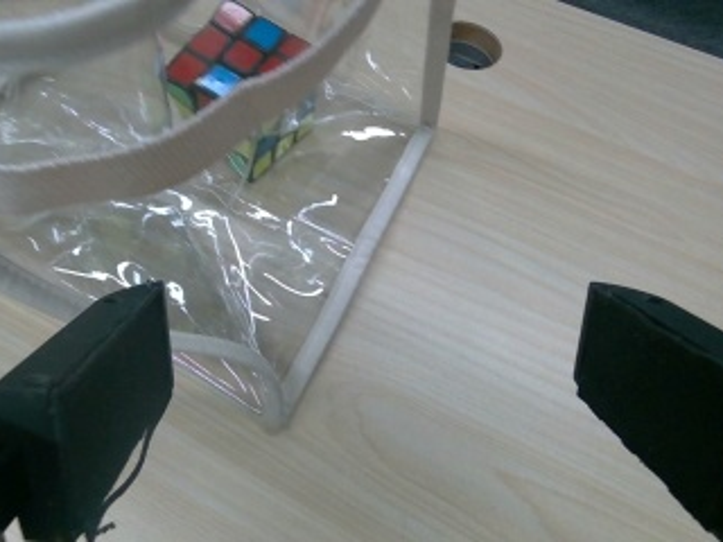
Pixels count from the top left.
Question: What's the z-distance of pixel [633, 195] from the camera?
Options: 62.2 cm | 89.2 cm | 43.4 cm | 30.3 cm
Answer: 30.3 cm

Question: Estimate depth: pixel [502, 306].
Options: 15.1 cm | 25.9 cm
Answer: 25.9 cm

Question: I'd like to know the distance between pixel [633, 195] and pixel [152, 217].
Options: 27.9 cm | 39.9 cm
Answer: 27.9 cm

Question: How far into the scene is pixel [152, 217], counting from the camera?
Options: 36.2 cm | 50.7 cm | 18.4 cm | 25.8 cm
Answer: 25.8 cm

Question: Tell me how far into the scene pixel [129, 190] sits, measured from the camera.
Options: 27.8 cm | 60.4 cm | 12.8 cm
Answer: 12.8 cm

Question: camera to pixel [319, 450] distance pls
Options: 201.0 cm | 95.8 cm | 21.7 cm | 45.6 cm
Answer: 21.7 cm

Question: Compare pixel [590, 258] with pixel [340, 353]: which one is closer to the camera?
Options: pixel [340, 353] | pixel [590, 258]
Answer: pixel [340, 353]

